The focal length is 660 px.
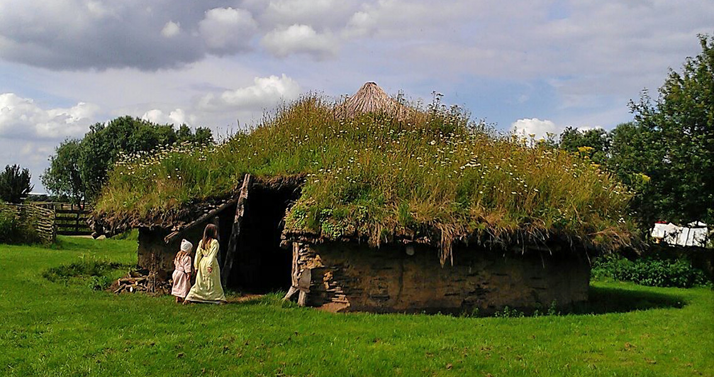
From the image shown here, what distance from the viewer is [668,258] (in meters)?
22.0

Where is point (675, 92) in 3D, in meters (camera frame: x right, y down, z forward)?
(10.48, -3.15, 21.59)

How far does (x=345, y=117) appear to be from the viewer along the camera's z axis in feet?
57.1

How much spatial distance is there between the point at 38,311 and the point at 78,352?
2.90 metres

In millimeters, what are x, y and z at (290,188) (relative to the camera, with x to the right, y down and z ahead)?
(-1412, -7, 14055)

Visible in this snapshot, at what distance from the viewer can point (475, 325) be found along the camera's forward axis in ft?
35.8

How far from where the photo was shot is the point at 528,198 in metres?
12.4

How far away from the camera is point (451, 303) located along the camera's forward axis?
39.9 ft

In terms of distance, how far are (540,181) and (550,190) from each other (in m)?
0.26

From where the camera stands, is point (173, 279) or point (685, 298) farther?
point (685, 298)

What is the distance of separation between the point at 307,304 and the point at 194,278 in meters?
2.36

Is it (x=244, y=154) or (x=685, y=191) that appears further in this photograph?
(x=685, y=191)

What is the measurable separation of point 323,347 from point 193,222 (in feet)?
16.9

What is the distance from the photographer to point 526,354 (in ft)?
29.4

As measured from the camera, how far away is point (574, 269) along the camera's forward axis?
13594 mm

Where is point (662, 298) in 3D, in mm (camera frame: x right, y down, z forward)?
(7514, 2713, 16156)

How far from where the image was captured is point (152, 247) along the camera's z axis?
14453mm

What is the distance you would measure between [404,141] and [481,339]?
6607mm

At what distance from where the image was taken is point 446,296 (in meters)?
12.1

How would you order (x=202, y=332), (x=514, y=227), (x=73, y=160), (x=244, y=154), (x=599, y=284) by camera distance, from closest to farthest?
(x=202, y=332) < (x=514, y=227) < (x=244, y=154) < (x=599, y=284) < (x=73, y=160)

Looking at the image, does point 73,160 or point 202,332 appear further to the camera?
point 73,160

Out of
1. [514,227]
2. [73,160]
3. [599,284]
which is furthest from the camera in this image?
[73,160]

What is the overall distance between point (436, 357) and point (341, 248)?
3831mm
